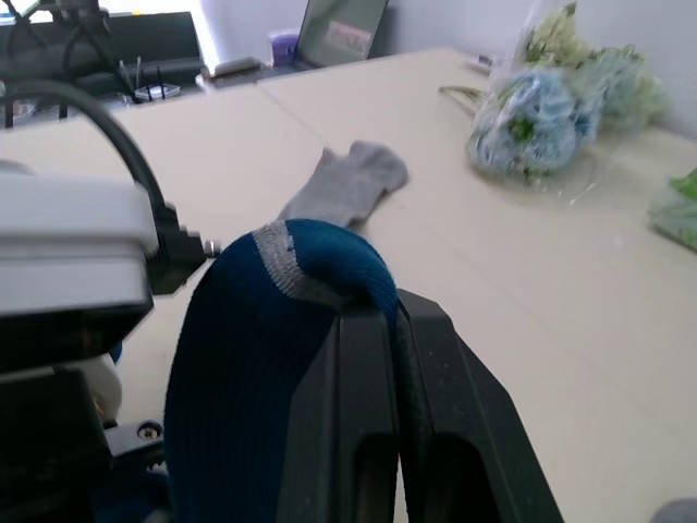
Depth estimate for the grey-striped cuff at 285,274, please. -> 103 mm
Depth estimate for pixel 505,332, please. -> 292 mm
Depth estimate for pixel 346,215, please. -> 376 mm
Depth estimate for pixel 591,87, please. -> 397 mm
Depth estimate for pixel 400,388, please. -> 69 mm
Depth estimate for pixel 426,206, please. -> 415 mm
